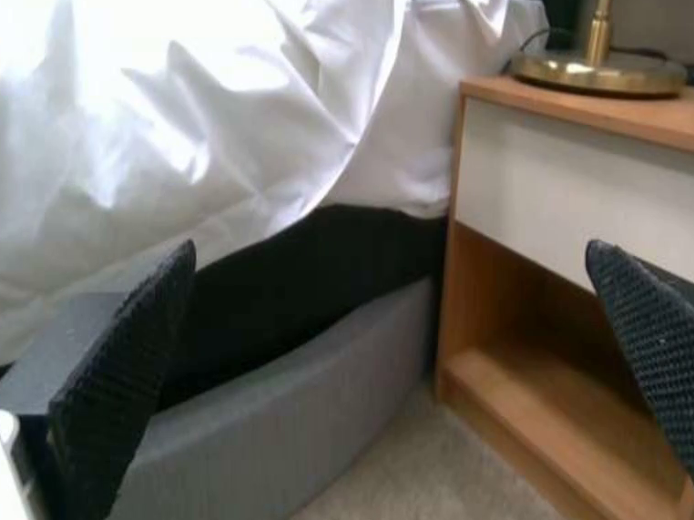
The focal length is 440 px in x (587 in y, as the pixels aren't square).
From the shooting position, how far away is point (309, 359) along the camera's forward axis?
0.609 meters

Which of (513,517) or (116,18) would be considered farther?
(513,517)

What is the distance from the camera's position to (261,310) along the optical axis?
1.792 feet

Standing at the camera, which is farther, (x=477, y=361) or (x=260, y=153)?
(x=477, y=361)

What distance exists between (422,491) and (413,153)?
38.4cm

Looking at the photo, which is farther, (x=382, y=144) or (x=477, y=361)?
(x=477, y=361)

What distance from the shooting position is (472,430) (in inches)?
29.82

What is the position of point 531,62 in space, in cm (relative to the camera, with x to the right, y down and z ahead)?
(26.2, -21.1, 61.1)

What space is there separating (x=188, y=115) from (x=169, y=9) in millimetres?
77

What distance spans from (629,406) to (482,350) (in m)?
0.245

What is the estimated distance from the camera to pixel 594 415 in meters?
0.701

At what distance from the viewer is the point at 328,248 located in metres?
0.594

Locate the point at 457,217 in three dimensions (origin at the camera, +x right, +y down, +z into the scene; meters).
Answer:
(0.175, -0.051, 0.690)

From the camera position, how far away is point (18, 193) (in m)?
0.342

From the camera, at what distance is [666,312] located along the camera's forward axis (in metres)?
0.090

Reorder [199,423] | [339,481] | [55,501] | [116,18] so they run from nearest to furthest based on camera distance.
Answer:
[55,501] < [116,18] < [199,423] < [339,481]

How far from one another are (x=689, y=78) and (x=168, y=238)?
73.7cm

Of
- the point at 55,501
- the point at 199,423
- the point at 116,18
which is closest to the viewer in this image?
the point at 55,501

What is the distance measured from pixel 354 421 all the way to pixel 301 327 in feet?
0.539

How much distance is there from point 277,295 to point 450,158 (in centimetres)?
31.8

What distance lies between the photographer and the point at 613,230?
503 millimetres

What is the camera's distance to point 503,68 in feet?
2.234

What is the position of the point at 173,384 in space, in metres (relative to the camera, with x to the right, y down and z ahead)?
(-0.200, 0.108, 0.505)
